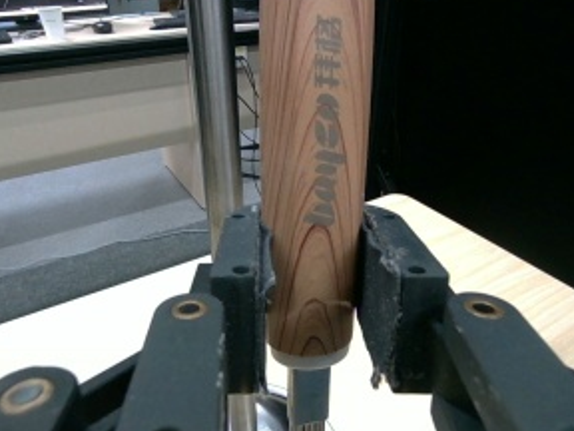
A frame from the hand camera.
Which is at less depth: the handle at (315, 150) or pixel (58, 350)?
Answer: the handle at (315, 150)
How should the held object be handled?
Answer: Grip it firmly around its wood-patterned handle and keep it steady so it doesn't slip.
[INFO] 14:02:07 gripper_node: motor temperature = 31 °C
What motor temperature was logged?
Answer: The logged motor temperature was 31 °C.
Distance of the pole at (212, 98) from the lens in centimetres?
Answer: 17.8 centimeters
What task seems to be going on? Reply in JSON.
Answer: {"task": "gripping a tool or utensil by its wood-patterned handle"}
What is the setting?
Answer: It looks like an office or lab, with desks and a grey floor in the background.
